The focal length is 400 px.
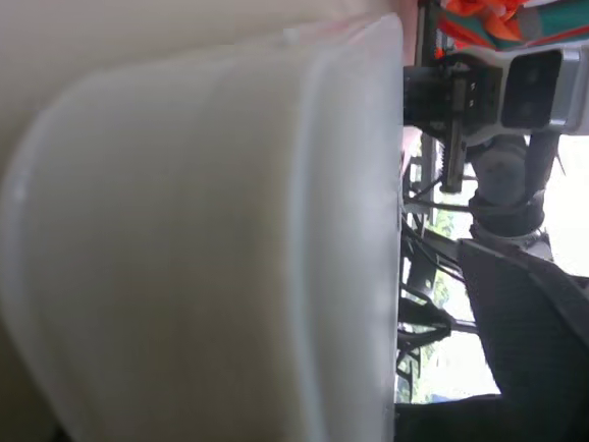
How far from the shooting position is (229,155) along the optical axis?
61mm

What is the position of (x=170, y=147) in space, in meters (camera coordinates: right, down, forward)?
(-0.019, -0.012, 0.063)

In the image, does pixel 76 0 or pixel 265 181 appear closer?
pixel 265 181

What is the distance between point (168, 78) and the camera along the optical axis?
0.248 ft

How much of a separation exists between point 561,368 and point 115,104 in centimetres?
8.9

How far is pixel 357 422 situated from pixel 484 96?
0.23m

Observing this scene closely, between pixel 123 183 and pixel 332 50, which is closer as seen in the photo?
pixel 123 183

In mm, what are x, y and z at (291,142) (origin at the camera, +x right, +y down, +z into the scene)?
(0, -12, 59)

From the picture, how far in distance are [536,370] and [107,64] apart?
4.05 inches

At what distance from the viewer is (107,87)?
0.244 ft

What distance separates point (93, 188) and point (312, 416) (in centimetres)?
4.7

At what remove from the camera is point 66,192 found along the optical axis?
0.06m

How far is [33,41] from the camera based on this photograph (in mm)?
73

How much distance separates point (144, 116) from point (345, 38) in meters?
0.06

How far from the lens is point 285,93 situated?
0.07 meters

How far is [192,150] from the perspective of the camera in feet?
0.20

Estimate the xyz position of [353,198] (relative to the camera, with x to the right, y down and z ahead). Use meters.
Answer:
(0.013, -0.005, 0.090)

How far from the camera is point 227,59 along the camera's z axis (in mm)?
79

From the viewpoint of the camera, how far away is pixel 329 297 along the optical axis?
0.223 ft

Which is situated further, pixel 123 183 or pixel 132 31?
pixel 132 31
